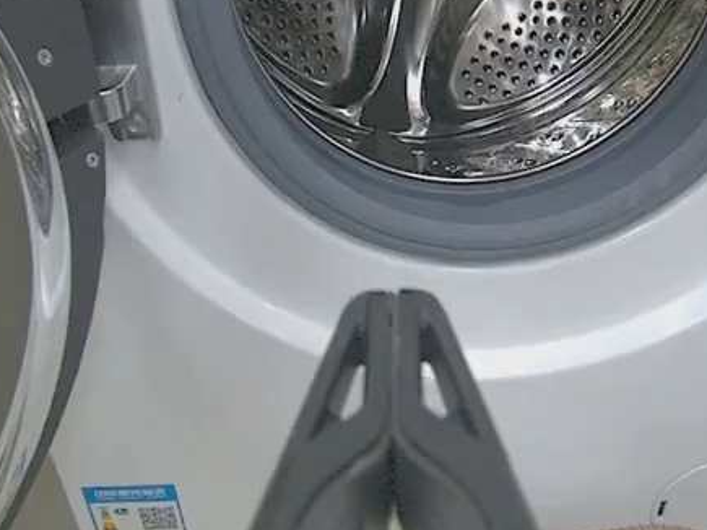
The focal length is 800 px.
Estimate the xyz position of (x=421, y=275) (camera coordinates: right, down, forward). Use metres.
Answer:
(0.041, 0.007, 0.494)

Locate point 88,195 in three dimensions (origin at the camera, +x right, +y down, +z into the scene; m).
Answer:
(-0.130, -0.033, 0.396)

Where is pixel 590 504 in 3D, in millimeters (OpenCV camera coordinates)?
(178, 183, 587)

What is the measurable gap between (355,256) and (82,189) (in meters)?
0.170

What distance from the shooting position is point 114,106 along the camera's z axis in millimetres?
412

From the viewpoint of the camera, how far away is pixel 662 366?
0.510 metres

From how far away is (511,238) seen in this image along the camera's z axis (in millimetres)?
484

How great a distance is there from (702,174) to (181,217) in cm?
31.2

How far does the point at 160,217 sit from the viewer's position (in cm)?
47.7

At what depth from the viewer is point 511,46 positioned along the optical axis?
2.556ft

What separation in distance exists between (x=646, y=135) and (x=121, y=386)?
1.212ft

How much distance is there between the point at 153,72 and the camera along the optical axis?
431mm

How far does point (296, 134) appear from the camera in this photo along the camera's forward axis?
463mm

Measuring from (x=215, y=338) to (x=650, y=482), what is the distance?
0.336 metres

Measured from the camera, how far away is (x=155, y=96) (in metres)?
0.438

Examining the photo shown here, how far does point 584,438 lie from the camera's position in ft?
1.796
